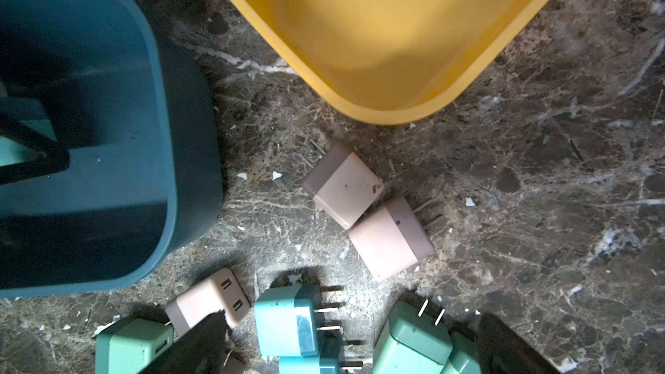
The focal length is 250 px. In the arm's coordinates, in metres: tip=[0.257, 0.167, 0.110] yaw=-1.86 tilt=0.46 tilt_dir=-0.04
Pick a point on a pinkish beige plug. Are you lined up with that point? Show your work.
Pinkish beige plug: at (392, 243)
Going straight down, the gripper lands at: (362, 259)
Gap right in the image ~ 0.019 m
Gap up in the image ~ 0.012 m
Image right, in the arm's axes = (cos(yaw), sin(yaw)) = (cos(-1.86), sin(-1.86)) = (-0.285, -0.958)
Image up, in the arm's axes = (-sin(yaw), cos(yaw)) = (0.958, -0.285)
Move = gap right * image right + gap up * image up = 0.019 * (-0.285, -0.958) + 0.012 * (0.958, -0.285) = (0.006, -0.022) m
Target = tip + move = (0.257, 0.167) + (0.006, -0.022) = (0.263, 0.145) m
Distance to move = sqrt(0.006**2 + (-0.022)**2) = 0.023 m
Lined up (within 0.02 m)? 0.023 >= 0.02, so no
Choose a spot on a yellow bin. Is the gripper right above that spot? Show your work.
Yellow bin: at (389, 30)
Going straight down, the gripper lands at: (362, 259)
Gap right in the image ~ 0.017 m
Gap up in the image ~ 0.153 m
Image right, in the arm's axes = (cos(yaw), sin(yaw)) = (cos(-1.86), sin(-1.86)) = (-0.285, -0.958)
Image up, in the arm's axes = (-sin(yaw), cos(yaw)) = (0.958, -0.285)
Move = gap right * image right + gap up * image up = 0.017 * (-0.285, -0.958) + 0.153 * (0.958, -0.285) = (0.142, -0.060) m
Target = tip + move = (0.257, 0.167) + (0.142, -0.060) = (0.399, 0.107) m
Distance to move = sqrt(0.142**2 + (-0.060)**2) = 0.154 m
Lined up (within 0.02 m)? 0.154 >= 0.02, so no
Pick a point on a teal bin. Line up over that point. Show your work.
Teal bin: at (94, 221)
Going straight down, the gripper lands at: (362, 259)
Gap right in the image ~ -0.232 m
Gap up in the image ~ 0.015 m
Image right, in the arm's axes = (cos(yaw), sin(yaw)) = (cos(-1.86), sin(-1.86)) = (-0.285, -0.958)
Image up, in the arm's axes = (-sin(yaw), cos(yaw)) = (0.958, -0.285)
Move = gap right * image right + gap up * image up = -0.232 * (-0.285, -0.958) + 0.015 * (0.958, -0.285) = (0.080, 0.218) m
Target = tip + move = (0.257, 0.167) + (0.080, 0.218) = (0.337, 0.385) m
Distance to move = sqrt(0.080**2 + 0.218**2) = 0.232 m
Lined up to begin with (within 0.02 m)? 0.232 >= 0.02, so no
